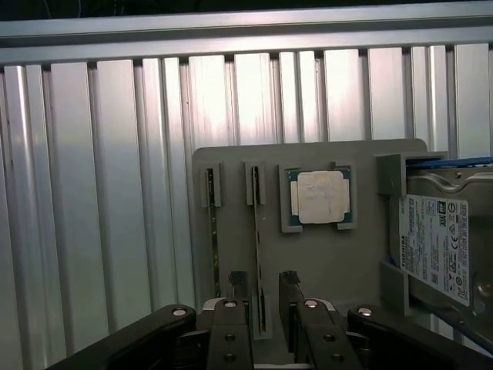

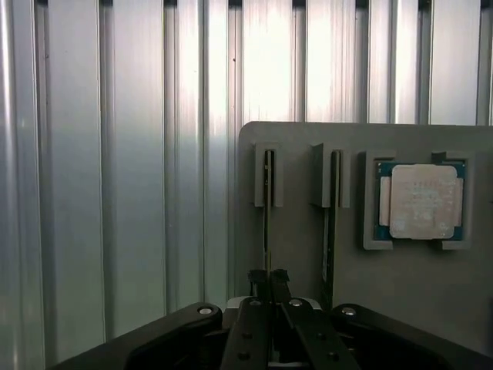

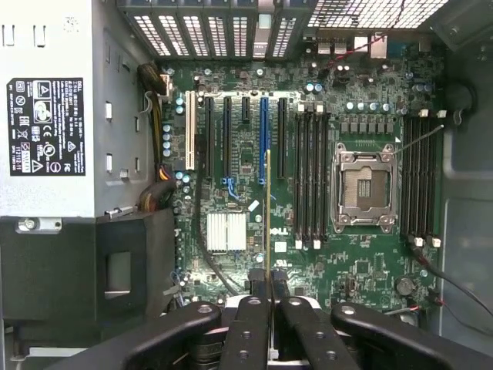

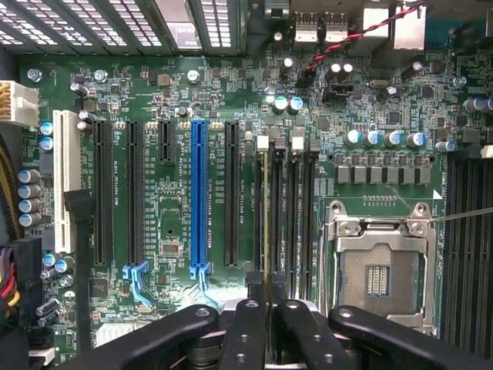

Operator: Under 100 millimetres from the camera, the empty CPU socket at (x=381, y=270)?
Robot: no
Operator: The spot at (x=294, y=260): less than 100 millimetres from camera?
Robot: no
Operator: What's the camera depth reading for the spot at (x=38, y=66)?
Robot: about 191 millimetres
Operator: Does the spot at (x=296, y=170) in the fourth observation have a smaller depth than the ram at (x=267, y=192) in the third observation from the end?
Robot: no
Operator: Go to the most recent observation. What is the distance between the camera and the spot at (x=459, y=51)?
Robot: about 191 millimetres
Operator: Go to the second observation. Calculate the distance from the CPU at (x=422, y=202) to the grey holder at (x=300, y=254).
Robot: about 77 millimetres
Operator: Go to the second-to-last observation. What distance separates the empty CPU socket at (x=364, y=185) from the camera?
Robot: about 347 millimetres
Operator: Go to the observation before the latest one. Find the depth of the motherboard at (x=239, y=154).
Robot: about 346 millimetres
